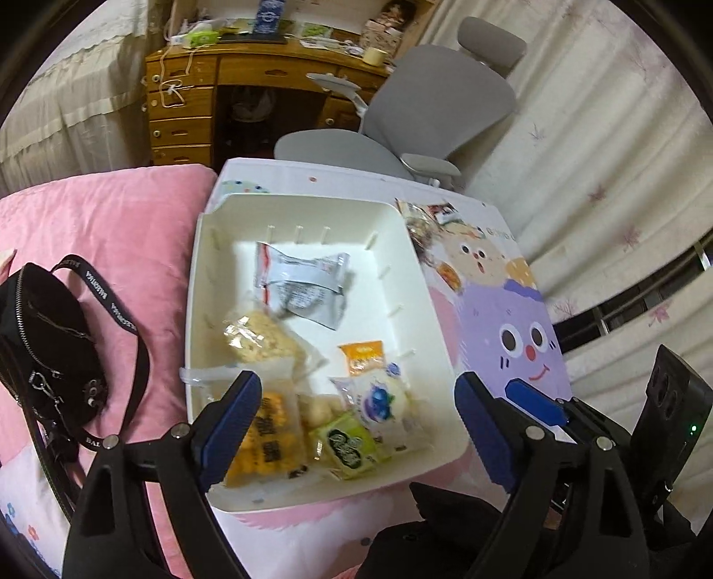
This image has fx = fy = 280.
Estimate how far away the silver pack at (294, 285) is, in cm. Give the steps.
True size ≈ 10.1 cm
Opposite edges: (257, 281), (343, 292)
Size in the image = √((343 - 257)² + (292 - 281)²) = 87 px
Depth = focal length × true size / size in the image = 280 × 10.1 / 87 = 32.5 cm
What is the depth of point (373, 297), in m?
0.376
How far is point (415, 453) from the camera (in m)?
0.254
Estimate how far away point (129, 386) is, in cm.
31.0
